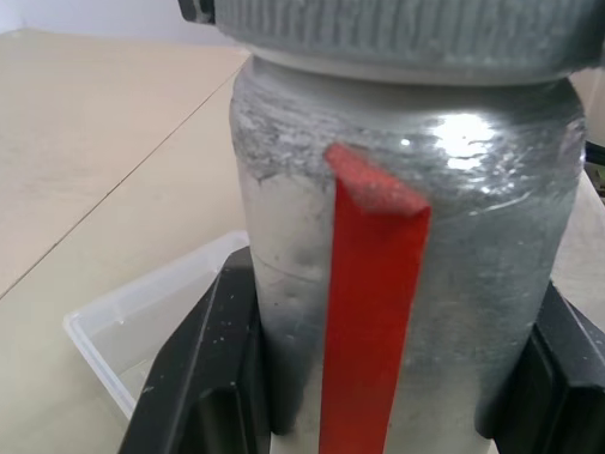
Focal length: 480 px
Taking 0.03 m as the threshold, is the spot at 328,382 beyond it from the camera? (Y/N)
Y.

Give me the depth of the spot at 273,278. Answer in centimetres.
~6.1 cm.

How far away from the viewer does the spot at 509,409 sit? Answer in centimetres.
~7.0 cm.

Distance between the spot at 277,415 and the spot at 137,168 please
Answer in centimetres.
~34.1 cm.

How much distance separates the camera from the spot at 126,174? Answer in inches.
~14.8 in.

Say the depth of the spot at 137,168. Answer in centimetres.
~38.2 cm.

